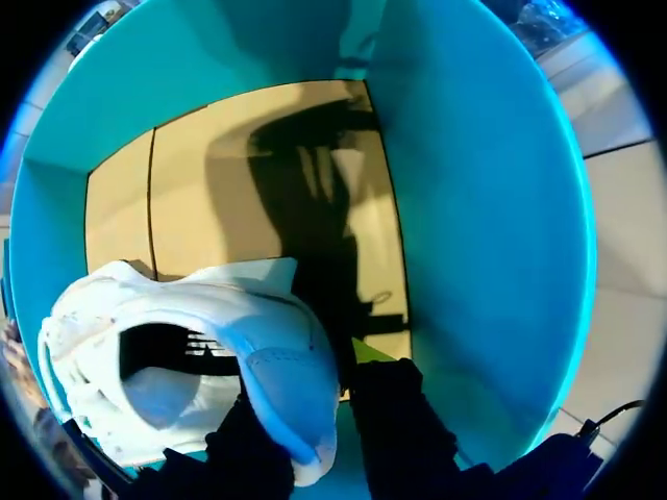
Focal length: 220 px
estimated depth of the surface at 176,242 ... 15 cm
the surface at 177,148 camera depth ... 15 cm
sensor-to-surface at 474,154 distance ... 7 cm
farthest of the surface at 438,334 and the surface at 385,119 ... the surface at 385,119
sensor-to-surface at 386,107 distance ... 13 cm
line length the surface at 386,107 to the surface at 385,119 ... 1 cm
